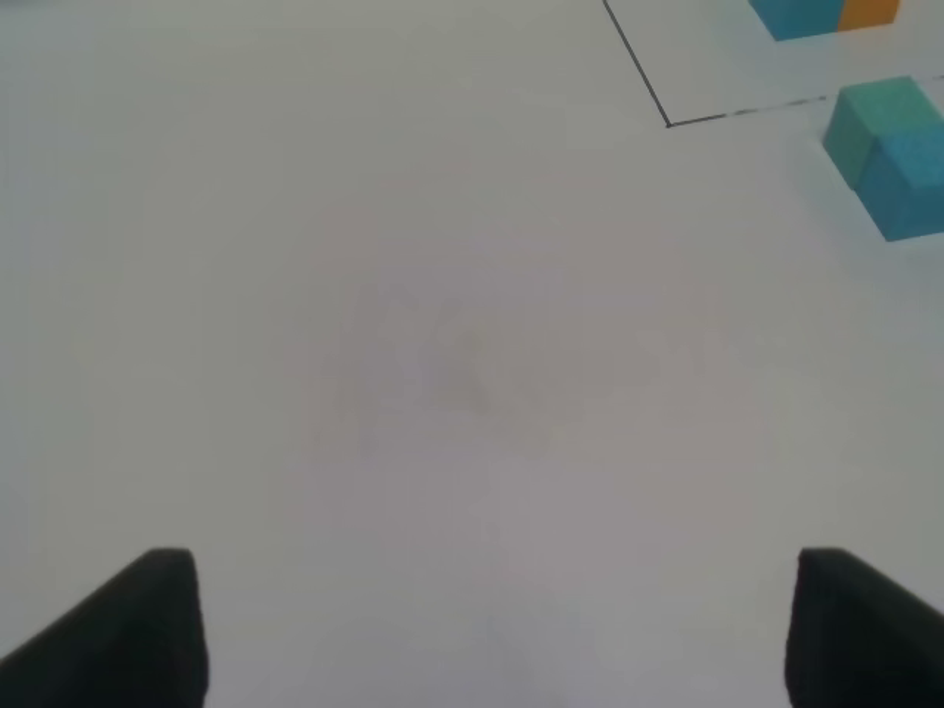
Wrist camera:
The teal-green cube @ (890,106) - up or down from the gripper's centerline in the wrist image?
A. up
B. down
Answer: A
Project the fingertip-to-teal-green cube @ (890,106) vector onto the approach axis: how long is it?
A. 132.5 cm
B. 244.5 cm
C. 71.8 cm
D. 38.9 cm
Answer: D
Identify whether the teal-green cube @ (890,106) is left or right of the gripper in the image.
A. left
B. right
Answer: B
